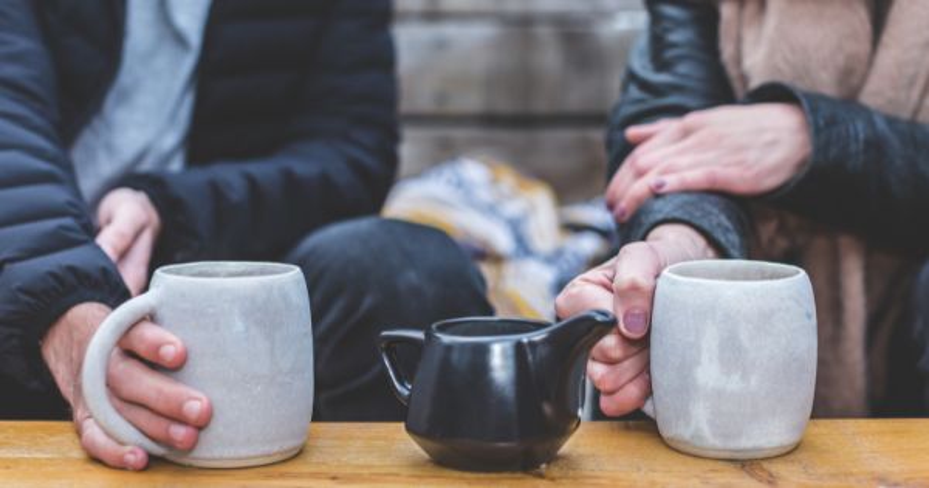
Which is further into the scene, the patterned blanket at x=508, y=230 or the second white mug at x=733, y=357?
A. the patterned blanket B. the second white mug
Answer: A
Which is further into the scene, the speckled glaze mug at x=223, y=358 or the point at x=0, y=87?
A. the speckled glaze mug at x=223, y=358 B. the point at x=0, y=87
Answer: B
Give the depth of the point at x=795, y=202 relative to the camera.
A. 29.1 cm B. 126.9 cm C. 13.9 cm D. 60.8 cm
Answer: B
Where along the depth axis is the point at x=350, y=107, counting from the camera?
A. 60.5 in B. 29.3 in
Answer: A
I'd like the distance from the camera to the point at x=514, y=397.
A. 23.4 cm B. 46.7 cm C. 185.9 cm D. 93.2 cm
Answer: D
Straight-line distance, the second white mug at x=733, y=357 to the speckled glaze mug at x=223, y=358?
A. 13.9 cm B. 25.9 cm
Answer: B
